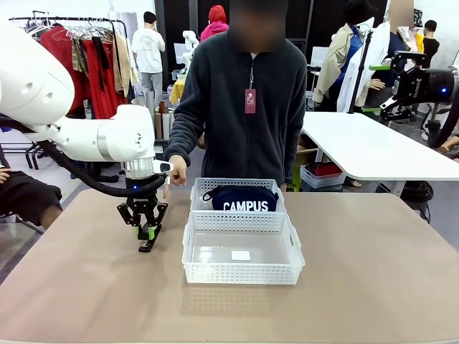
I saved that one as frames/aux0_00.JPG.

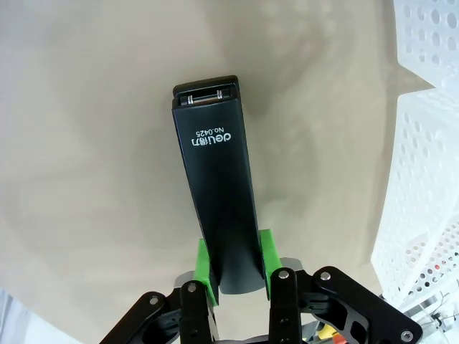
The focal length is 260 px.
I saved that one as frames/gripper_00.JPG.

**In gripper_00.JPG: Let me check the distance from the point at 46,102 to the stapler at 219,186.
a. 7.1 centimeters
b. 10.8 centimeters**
b.

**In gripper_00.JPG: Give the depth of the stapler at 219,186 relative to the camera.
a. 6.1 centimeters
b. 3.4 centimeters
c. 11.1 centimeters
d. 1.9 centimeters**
c.

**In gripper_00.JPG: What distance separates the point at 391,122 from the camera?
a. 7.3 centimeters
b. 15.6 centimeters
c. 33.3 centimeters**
b.

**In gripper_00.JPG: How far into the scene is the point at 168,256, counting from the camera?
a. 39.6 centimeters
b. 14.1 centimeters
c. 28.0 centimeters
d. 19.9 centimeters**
d.

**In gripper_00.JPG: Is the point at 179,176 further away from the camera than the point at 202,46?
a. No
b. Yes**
b.

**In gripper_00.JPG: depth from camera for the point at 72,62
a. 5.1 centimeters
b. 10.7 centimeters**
b.

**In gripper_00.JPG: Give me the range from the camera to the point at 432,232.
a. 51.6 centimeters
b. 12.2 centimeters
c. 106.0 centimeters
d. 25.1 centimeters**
b.

